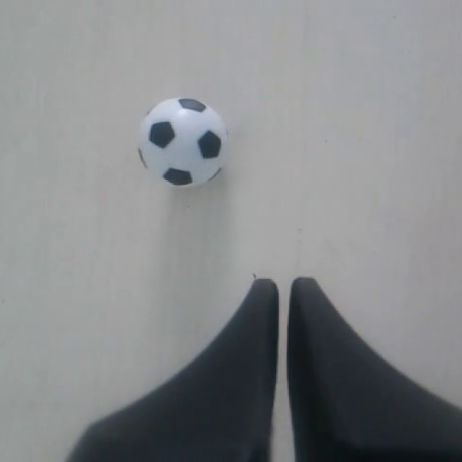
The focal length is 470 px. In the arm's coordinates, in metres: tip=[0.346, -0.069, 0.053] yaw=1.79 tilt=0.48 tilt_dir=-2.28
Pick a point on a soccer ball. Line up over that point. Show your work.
Soccer ball: pixel (181, 141)
Where the gripper would land: (341, 293)
Offset right in the picture ≈ -0.052 m
Offset up in the picture ≈ 0.057 m
Picture right, in the arm's axes = (cos(yaw), sin(yaw)) = (cos(1.79), sin(1.79)) = (-0.217, 0.976)
Picture up, in the arm's axes = (-sin(yaw), cos(yaw)) = (-0.976, -0.217)
Move = offset right × picture right + offset up × picture up = -0.052 × (-0.217, 0.976) + 0.057 × (-0.976, -0.217) = (-0.044, -0.063) m
Goal = tip + move = (0.346, -0.069) + (-0.044, -0.063) = (0.302, -0.132) m
Distance to move = √((-0.044)² + (-0.063)²) = 0.077 m
Already lined up (within 0.02 m)? 0.077 ≥ 0.02, so no
